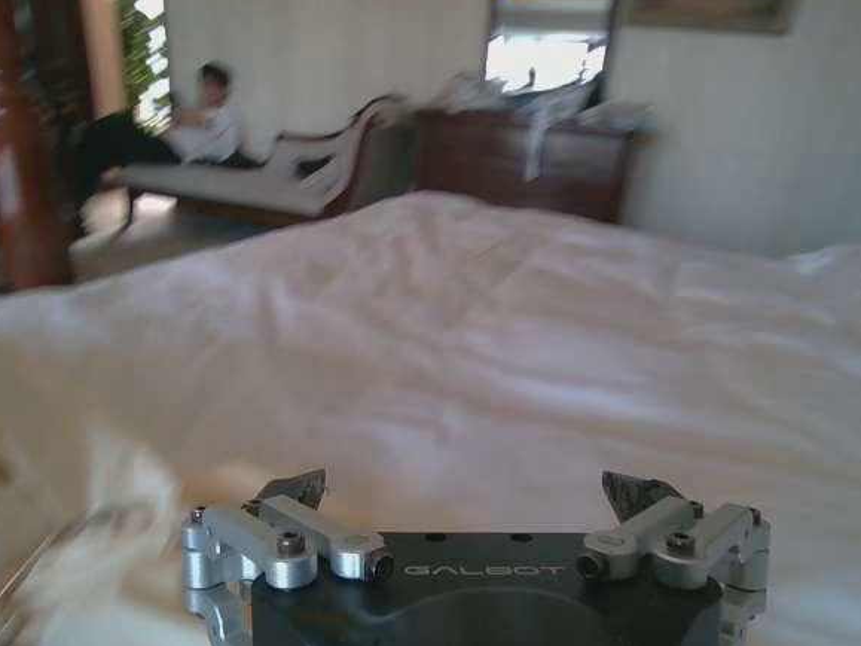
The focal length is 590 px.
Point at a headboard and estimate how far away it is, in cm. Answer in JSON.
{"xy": [470, 154], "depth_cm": 315.1}
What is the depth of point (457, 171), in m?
3.208
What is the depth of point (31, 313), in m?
0.651
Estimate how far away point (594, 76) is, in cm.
321.7
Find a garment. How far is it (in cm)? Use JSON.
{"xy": [213, 142], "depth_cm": 399.7}
